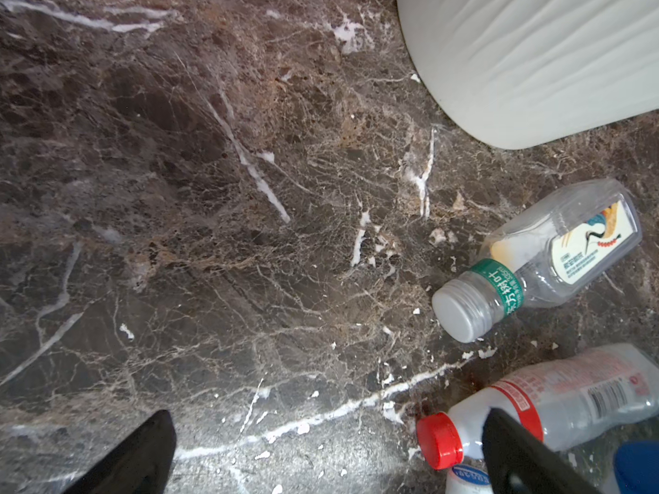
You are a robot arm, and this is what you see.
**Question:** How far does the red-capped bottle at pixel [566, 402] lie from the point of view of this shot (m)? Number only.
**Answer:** 0.229

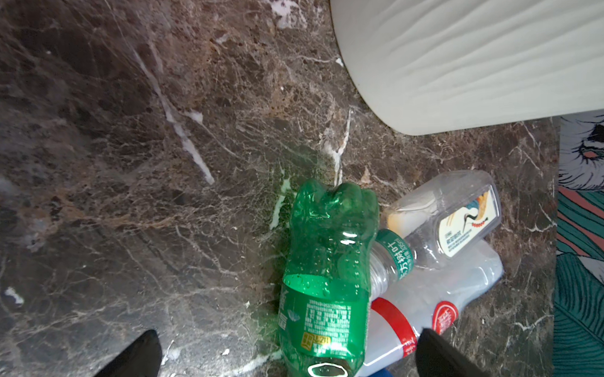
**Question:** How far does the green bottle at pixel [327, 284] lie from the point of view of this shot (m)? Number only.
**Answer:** 0.157

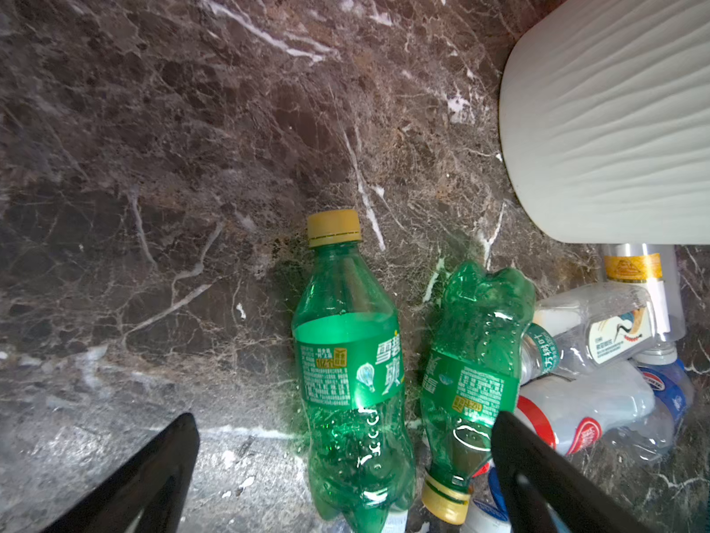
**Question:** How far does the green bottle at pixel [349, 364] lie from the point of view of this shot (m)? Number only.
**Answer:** 0.147

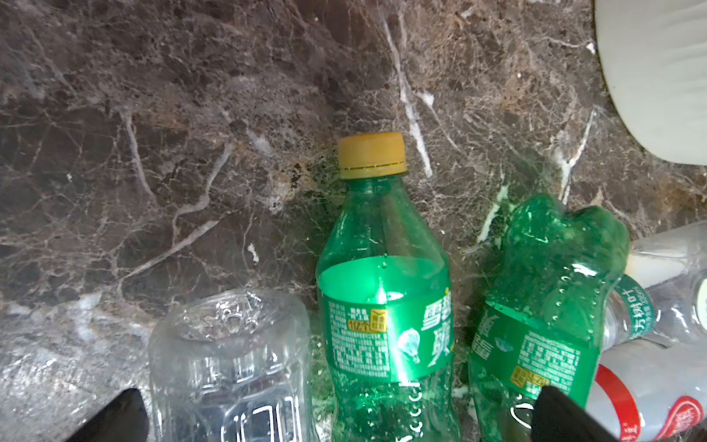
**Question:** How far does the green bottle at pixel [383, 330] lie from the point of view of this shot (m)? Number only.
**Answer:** 0.162

